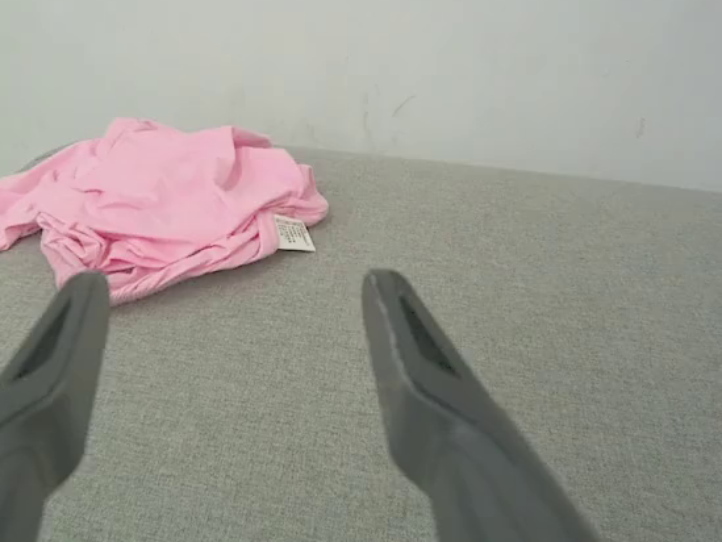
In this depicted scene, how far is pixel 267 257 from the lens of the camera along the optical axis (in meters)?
0.385

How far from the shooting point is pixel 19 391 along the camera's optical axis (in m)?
0.075

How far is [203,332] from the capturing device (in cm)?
33.1

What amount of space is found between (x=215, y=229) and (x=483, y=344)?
0.518 feet

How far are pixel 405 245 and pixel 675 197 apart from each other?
8.57 inches

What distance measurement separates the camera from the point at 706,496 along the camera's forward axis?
10.98 inches

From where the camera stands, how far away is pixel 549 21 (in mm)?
611

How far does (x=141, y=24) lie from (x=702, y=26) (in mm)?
539

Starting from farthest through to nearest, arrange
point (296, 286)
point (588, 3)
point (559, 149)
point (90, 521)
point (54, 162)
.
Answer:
point (559, 149) → point (588, 3) → point (54, 162) → point (296, 286) → point (90, 521)

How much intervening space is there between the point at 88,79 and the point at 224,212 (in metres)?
0.435

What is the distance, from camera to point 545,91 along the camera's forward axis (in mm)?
651

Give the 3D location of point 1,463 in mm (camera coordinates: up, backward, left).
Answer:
(-21, -68, 39)

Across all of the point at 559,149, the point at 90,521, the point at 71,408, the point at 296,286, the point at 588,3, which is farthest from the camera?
the point at 559,149

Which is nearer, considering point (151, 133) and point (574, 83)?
point (151, 133)

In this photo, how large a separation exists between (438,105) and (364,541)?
501 mm

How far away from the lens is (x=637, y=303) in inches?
14.57

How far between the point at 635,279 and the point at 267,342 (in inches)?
8.18

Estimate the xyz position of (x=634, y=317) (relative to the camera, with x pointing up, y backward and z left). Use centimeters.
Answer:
(-2.2, -36.0, -13.7)

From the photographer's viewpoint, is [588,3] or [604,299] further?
[588,3]

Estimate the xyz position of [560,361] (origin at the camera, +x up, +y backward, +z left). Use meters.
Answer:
(-0.041, -0.328, -0.091)

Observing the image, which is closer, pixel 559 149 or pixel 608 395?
pixel 608 395

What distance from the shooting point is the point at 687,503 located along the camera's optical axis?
27.6cm

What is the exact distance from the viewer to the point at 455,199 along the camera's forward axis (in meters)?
0.467
